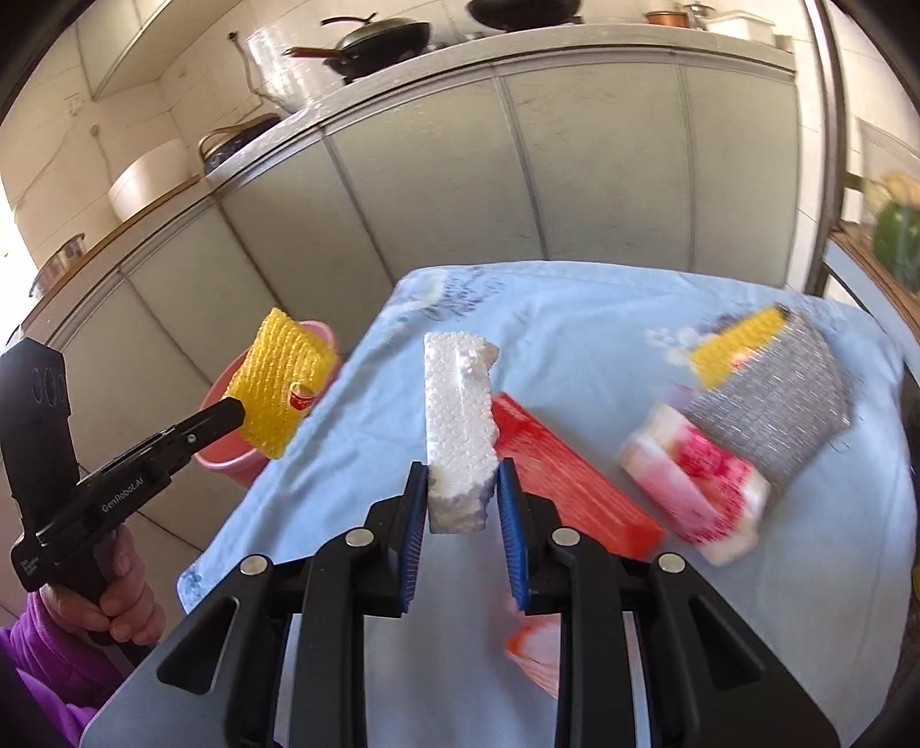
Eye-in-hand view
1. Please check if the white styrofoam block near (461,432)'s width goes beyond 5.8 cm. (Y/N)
N
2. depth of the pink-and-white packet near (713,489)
Close to 13.9 cm.
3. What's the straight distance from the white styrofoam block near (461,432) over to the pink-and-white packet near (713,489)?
I'd say 13.2 cm.
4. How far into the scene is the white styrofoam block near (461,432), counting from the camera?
That's 13.1 cm.
